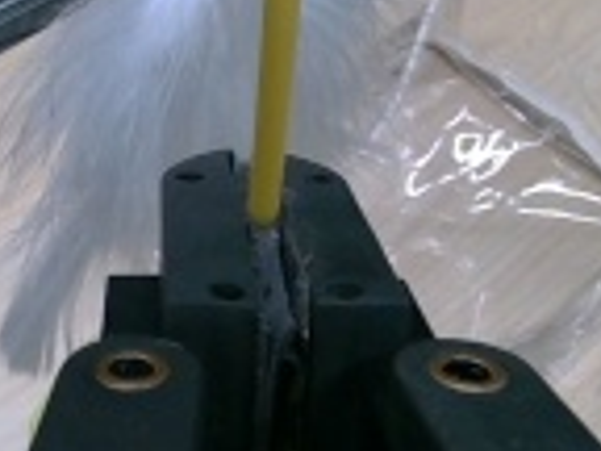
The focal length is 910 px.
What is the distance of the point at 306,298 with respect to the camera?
87 millimetres

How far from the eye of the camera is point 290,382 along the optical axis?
9.0cm

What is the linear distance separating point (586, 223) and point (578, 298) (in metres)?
0.049

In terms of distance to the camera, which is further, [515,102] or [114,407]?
[515,102]

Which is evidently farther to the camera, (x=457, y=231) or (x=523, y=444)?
(x=457, y=231)

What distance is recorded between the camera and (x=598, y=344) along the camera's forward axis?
0.497 metres

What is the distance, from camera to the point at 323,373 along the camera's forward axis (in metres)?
0.085

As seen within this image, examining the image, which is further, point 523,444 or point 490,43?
point 490,43

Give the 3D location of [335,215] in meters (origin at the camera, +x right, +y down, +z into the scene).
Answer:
(0.004, -0.001, 0.105)

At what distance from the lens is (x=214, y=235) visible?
96 mm

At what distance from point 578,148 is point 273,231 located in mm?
478

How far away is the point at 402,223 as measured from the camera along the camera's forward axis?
0.524 metres

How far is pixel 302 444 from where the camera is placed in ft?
0.284

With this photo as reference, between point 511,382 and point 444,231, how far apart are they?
45.2 centimetres

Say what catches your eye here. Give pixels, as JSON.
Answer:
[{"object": "white feather", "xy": [139, 102]}]

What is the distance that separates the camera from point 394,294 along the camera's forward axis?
86 mm

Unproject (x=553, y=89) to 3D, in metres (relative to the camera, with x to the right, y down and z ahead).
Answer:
(0.153, -0.085, 0.584)
